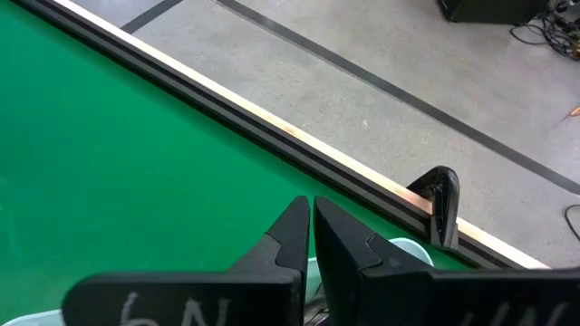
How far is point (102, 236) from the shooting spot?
240 mm

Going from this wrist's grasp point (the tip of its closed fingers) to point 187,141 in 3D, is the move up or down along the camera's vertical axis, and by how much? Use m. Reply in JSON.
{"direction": "up", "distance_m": 0.038}

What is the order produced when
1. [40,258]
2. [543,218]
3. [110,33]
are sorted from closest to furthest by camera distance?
[40,258] < [110,33] < [543,218]

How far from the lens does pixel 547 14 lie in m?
2.262

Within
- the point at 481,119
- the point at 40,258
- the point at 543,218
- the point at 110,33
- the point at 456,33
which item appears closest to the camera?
the point at 40,258

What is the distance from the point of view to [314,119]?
1427 millimetres

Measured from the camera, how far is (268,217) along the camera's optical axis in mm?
266

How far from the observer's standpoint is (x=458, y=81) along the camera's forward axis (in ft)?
5.794

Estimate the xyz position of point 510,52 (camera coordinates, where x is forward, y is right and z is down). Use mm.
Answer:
(1991, 1520, -736)

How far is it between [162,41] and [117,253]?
1.544 m

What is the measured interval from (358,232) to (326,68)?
1.630m

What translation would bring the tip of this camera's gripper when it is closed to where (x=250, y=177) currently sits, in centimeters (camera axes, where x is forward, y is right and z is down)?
(17.3, -4.6, -0.2)

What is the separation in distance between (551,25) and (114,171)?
3088 mm

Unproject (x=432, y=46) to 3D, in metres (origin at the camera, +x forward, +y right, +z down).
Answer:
(1.883, 0.931, -0.735)

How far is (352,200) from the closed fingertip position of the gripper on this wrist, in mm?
185

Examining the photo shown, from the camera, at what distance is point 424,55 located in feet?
5.984

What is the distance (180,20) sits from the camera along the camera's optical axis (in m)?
1.610

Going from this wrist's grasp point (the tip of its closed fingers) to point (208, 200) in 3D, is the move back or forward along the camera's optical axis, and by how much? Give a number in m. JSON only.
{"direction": "forward", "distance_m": 0.157}

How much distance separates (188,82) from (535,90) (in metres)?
2.311

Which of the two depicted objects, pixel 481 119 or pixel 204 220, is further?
pixel 481 119

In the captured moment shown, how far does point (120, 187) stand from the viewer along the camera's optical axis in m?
0.261

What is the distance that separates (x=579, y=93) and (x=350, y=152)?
1.737 metres

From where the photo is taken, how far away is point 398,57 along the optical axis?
177.3cm

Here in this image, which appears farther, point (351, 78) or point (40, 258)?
point (351, 78)

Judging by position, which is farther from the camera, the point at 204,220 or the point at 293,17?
the point at 293,17

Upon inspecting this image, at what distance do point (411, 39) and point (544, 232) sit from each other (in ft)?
4.236

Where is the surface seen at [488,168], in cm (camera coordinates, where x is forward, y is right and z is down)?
(145.4, 99.4, 3.9)
